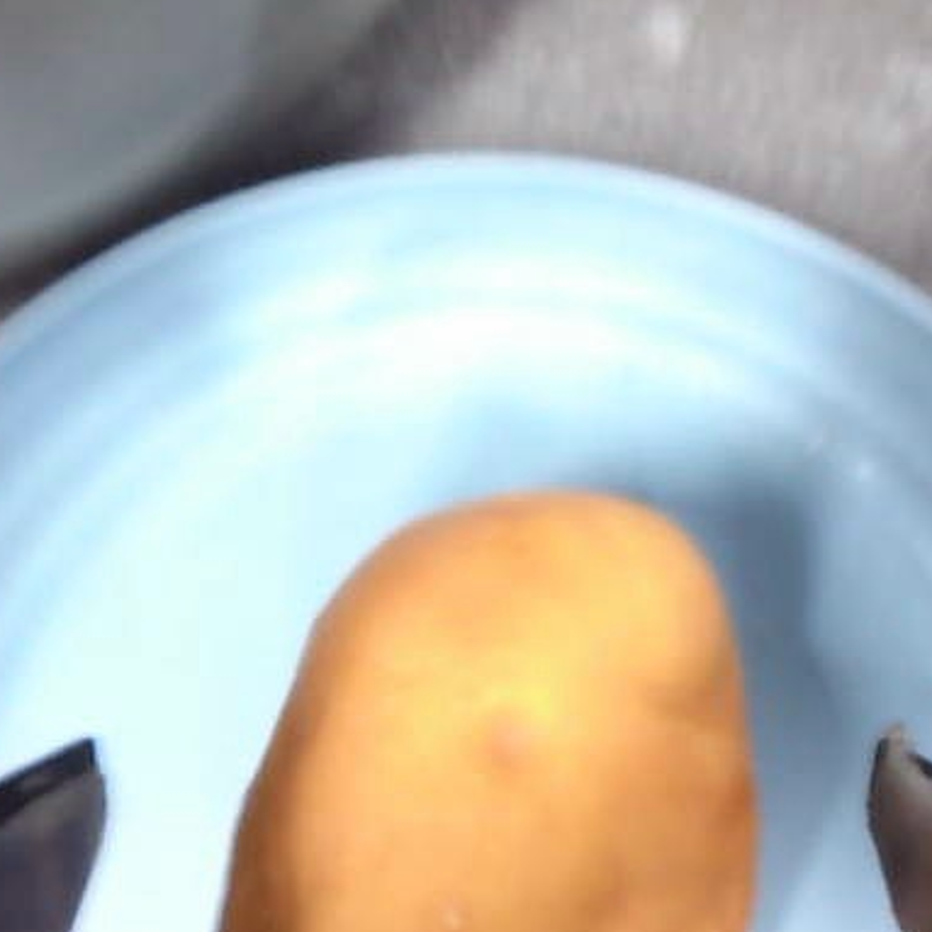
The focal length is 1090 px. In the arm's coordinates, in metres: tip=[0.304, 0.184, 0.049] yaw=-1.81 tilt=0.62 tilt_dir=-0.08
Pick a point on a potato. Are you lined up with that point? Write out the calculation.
Potato: pixel (509, 782)
Spot straight below the gripper: (490, 768)
Offset right in the image: about 0.005 m
Offset up in the image: about -0.002 m
Image right, in the arm's axes = (cos(yaw), sin(yaw)) = (cos(-1.81), sin(-1.81)) = (-0.237, -0.972)
Image up, in the arm's axes = (-sin(yaw), cos(yaw)) = (0.972, -0.237)
Move = offset right * image right + offset up * image up = 0.005 * (-0.237, -0.972) + (-0.002) * (0.972, -0.237) = (-0.003, -0.004) m
New position = tip + move = (0.304, 0.184) + (-0.003, -0.004) = (0.301, 0.180) m
Distance to move = sqrt((-0.003)^2 + (-0.004)^2) = 0.005 m
Lined up (within 0.02 m)? 0.005 < 0.02, so yes
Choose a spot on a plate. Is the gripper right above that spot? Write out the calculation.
Plate: pixel (427, 341)
Spot straight below the gripper: (490, 768)
Offset right in the image: about -0.013 m
Offset up in the image: about 0.067 m
Image right, in the arm's axes = (cos(yaw), sin(yaw)) = (cos(-1.81), sin(-1.81)) = (-0.237, -0.972)
Image up, in the arm's axes = (-sin(yaw), cos(yaw)) = (0.972, -0.237)
Move = offset right * image right + offset up * image up = -0.013 * (-0.237, -0.972) + 0.067 * (0.972, -0.237) = (0.068, -0.003) m
New position = tip + move = (0.304, 0.184) + (0.068, -0.003) = (0.372, 0.181) m
Distance to move = sqrt(0.068^2 + (-0.003)^2) = 0.068 m
Lined up (within 0.02 m)? 0.068 >= 0.02, so no
